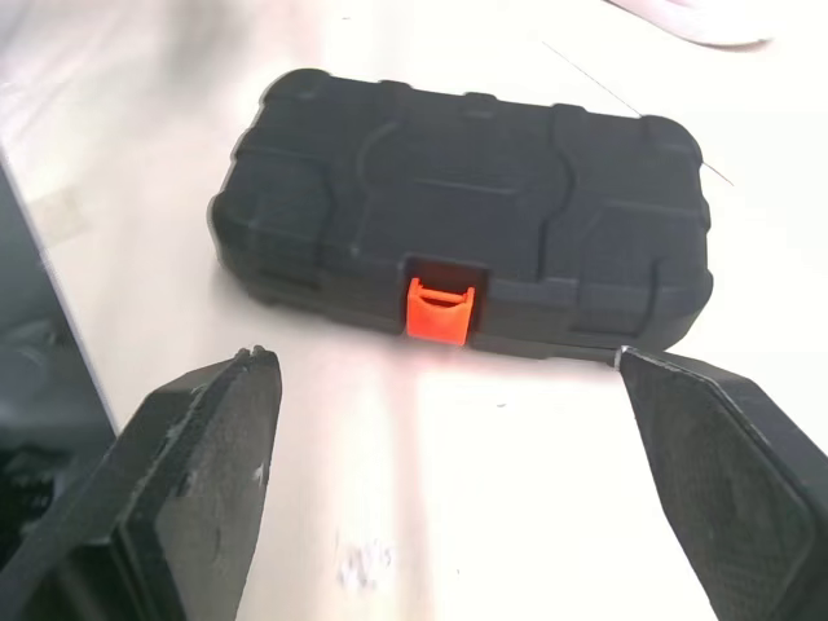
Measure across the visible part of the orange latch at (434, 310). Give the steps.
True size ≈ 2.8 cm
Edges: (408, 306), (470, 317)
Size in the image = sqrt((470 - 408)^2 + (317 - 306)^2) = 63 px
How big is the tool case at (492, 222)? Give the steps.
True size ≈ 22.8 cm
Edges: (224, 186), (706, 252)
Size in the image = sqrt((706 - 224)^2 + (252 - 186)^2) = 486 px
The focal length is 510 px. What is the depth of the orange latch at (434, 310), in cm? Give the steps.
Depth = focal length * true size / size in the image = 510 * 2.8 / 63 = 22.7 cm
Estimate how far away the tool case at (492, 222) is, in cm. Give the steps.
Depth = focal length * true size / size in the image = 510 * 22.8 / 486 = 23.9 cm
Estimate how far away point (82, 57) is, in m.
0.39
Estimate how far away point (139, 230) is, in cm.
30.4
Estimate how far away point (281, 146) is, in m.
0.26
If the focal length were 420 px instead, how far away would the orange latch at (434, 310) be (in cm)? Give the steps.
Depth = focal length * true size / size in the image = 420 * 2.8 / 63 = 18.7 cm
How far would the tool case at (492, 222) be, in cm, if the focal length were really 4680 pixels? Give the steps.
Depth = focal length * true size / size in the image = 4680 * 22.8 / 486 = 219.6 cm
